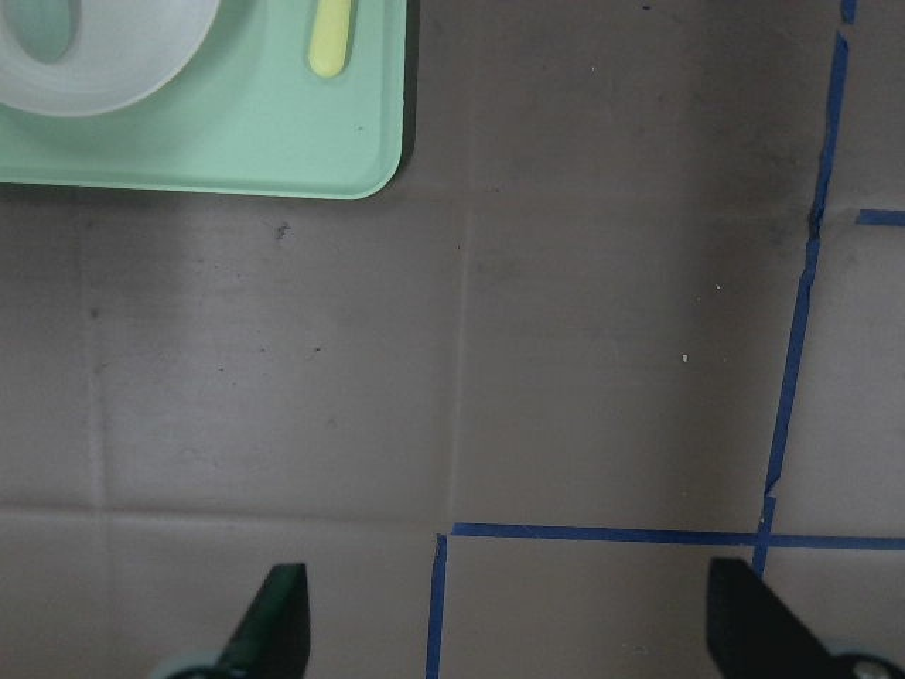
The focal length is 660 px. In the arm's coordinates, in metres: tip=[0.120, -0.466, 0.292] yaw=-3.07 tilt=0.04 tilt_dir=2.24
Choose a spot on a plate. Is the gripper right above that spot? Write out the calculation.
Plate: at (130, 45)
Spot straight below the gripper: (464, 362)
Gap right in the image ≈ -0.203 m
Gap up in the image ≈ 0.206 m
Image right, in the arm's axes = (cos(yaw), sin(yaw)) = (cos(-3.07), sin(-3.07)) = (-0.997, -0.072)
Image up, in the arm's axes = (-sin(yaw), cos(yaw)) = (0.072, -0.997)
Move = gap right × image right + gap up × image up = -0.203 × (-0.997, -0.072) + 0.206 × (0.072, -0.997) = (0.217, -0.191) m
Target = tip + move = (0.120, -0.466) + (0.217, -0.191) = (0.337, -0.657) m
Distance to move = √(0.217² + (-0.191)²) = 0.289 m
Lined up (within 0.02 m)? 0.289 ≥ 0.02, so no
